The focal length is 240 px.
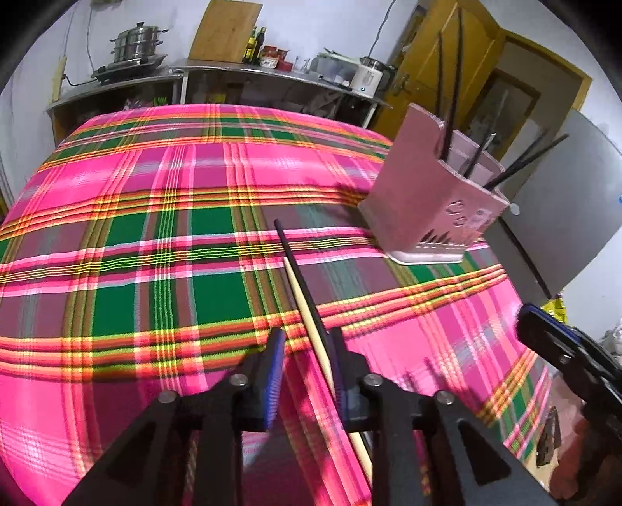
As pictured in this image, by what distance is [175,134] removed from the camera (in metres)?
0.27

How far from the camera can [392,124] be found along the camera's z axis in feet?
4.24

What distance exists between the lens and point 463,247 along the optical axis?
262 millimetres

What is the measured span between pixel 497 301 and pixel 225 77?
153.6 cm

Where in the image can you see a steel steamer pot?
(136,43)

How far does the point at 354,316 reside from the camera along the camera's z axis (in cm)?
17.9

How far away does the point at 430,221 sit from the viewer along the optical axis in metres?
0.20

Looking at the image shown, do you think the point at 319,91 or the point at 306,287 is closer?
the point at 306,287

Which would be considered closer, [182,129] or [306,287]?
[306,287]

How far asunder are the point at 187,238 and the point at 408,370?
204mm

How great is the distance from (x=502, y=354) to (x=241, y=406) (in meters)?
0.30

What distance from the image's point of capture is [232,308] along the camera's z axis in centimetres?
15.4

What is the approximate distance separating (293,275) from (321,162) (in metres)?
0.21

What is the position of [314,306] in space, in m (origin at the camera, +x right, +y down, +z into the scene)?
(0.005, 0.025, 0.173)

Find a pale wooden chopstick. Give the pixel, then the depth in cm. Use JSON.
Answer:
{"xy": [307, 319], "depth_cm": 16.4}

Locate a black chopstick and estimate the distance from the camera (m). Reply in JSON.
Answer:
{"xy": [299, 280], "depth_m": 0.183}

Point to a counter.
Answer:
(220, 65)

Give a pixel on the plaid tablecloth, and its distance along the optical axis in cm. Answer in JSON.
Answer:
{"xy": [156, 249], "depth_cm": 15.8}

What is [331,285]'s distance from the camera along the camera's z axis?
190 millimetres

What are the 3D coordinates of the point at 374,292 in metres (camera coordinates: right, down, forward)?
(0.057, 0.018, 0.199)

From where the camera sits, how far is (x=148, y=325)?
12.5cm

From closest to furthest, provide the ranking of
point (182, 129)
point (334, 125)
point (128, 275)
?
1. point (128, 275)
2. point (182, 129)
3. point (334, 125)
